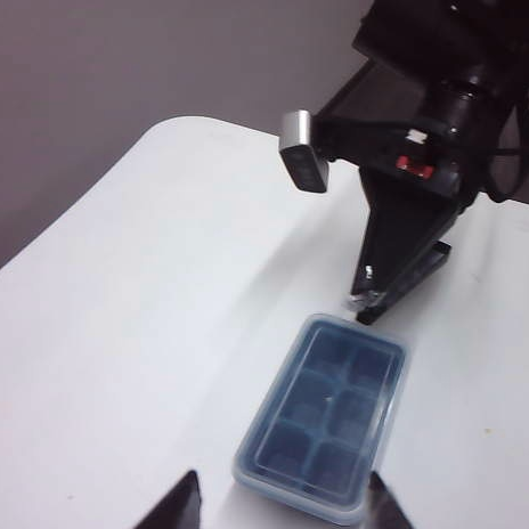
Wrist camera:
the lidded tray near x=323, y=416 sideways distance from gripper	Right by 0.3 cm.
axial distance tip to the lidded tray	14.6 cm.
